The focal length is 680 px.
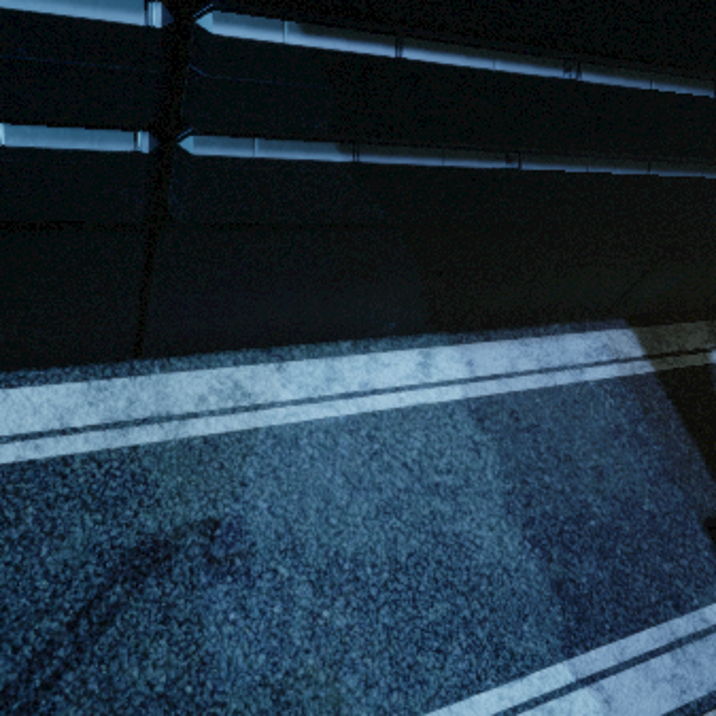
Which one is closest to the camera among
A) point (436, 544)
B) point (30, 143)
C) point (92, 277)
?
point (30, 143)

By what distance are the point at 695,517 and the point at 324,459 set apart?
4.55 metres

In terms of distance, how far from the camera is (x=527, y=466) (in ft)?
25.2

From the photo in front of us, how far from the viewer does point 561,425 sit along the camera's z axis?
813 centimetres

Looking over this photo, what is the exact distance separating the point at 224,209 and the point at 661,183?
417 centimetres

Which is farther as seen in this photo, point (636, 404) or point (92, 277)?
point (636, 404)

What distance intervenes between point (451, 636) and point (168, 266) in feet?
13.7

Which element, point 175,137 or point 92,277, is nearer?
point 175,137

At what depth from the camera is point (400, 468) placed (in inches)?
284

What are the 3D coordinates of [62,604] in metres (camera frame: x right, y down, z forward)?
(-2.28, 1.89, 5.73)

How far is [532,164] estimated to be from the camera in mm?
5523

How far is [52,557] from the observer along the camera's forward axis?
19.3 ft

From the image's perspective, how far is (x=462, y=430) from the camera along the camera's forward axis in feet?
25.2

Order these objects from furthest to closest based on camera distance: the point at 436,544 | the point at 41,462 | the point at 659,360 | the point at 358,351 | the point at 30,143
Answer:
1. the point at 659,360
2. the point at 358,351
3. the point at 436,544
4. the point at 41,462
5. the point at 30,143

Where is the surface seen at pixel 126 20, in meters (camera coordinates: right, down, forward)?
(-1.22, -1.79, 3.53)

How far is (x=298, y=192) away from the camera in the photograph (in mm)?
5042

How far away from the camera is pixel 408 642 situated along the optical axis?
6.34m

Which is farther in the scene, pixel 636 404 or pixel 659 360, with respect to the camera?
pixel 659 360

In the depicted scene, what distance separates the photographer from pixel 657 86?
5.05 meters

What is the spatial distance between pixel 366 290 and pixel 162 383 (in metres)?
2.21

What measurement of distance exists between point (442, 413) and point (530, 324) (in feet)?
6.41

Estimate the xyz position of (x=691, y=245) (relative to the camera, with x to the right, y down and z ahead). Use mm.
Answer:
(4154, -1406, 8050)

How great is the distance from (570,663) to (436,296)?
384cm
